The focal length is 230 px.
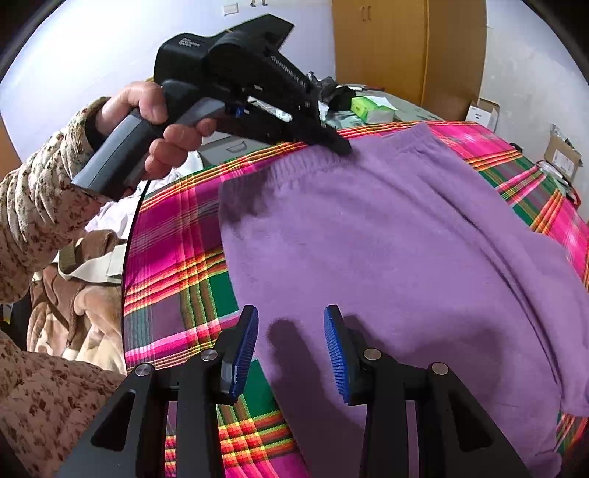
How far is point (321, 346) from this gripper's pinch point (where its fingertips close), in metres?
0.028

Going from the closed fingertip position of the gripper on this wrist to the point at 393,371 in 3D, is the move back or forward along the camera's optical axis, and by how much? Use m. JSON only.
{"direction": "back", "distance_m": 0.064}

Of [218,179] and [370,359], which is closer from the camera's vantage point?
[370,359]

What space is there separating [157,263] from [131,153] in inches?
4.54

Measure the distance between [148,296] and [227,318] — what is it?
84mm

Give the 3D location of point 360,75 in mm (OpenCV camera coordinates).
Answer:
(411, -1086, 1029)

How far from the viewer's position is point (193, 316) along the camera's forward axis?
0.509 feet

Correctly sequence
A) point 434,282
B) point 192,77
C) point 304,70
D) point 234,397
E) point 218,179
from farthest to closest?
point 304,70 → point 218,179 → point 434,282 → point 192,77 → point 234,397

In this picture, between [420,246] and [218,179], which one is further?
[218,179]

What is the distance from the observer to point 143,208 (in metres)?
0.246

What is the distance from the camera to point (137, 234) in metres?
0.220

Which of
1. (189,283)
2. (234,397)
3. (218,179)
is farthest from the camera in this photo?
(218,179)

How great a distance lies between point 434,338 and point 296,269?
0.366 ft

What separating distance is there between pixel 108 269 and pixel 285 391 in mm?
548

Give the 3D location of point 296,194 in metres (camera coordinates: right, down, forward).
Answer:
(0.003, -0.054, 0.209)

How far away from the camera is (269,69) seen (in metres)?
0.110

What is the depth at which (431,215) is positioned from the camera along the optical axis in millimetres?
181

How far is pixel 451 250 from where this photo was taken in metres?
0.158

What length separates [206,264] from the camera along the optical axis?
18.3 centimetres

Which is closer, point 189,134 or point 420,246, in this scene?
point 189,134

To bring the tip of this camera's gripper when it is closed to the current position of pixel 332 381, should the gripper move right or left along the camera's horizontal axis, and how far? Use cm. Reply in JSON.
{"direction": "right", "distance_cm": 2.2}

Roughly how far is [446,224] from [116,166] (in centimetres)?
26.4

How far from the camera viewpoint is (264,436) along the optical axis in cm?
10.3

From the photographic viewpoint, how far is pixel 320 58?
114.9 centimetres

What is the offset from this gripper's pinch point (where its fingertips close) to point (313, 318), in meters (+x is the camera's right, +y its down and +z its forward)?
(0.012, 0.007, 0.015)

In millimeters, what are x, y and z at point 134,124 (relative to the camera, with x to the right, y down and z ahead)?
(-102, -82, 101)

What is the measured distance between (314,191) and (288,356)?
0.478 ft
